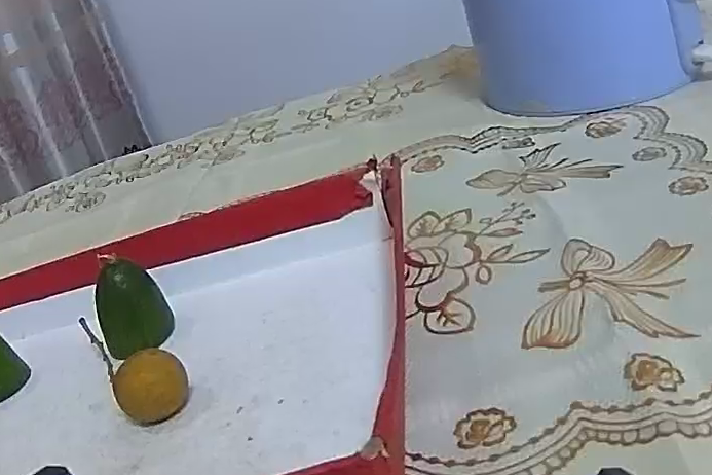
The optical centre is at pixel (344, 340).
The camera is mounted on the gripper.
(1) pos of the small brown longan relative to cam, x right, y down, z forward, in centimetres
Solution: -6.3, 3.5, 26.2
